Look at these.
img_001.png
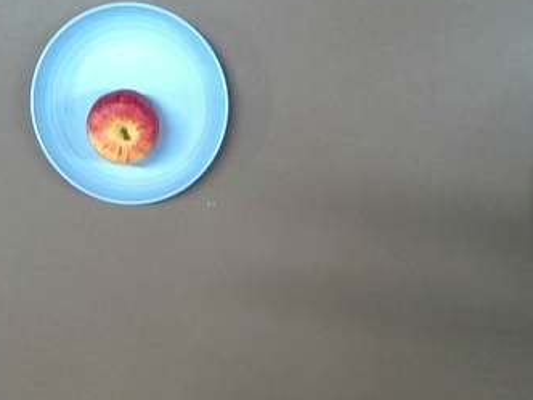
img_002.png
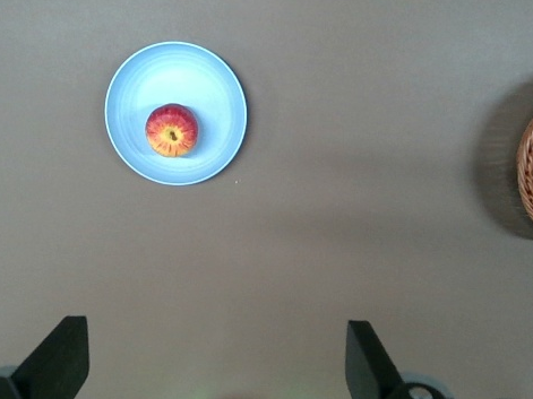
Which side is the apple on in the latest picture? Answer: left
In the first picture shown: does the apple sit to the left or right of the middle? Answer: left
